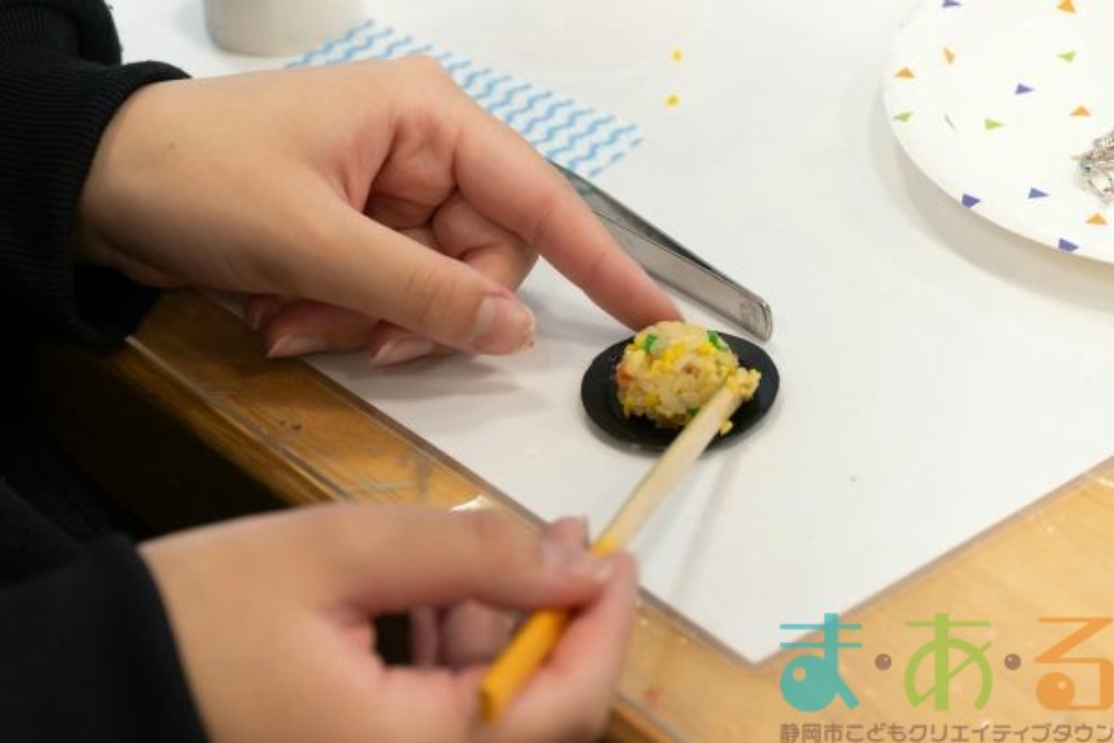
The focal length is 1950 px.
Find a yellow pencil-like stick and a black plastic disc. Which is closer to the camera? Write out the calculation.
Yellow pencil-like stick: at (606, 543), depth ≈ 44.4 cm
Black plastic disc: at (645, 426), depth ≈ 51.4 cm
Compare the depths: 44.4 < 51.4
Answer: yellow pencil-like stick
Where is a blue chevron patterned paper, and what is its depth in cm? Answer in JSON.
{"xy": [502, 101], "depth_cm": 64.3}
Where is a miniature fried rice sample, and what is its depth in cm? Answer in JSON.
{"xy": [678, 374], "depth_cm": 50.5}
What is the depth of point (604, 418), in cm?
51.8
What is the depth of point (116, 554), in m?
0.427
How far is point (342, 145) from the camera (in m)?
0.533
